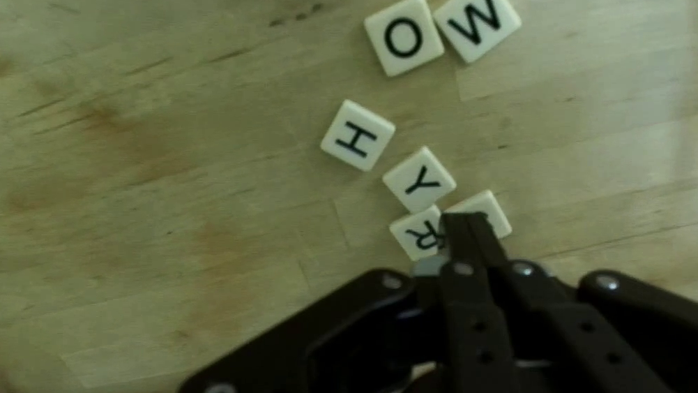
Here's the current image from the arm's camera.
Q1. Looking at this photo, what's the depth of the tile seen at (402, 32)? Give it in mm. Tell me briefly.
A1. Roughly 149 mm.

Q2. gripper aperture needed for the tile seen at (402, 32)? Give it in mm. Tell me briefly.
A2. About 18 mm.

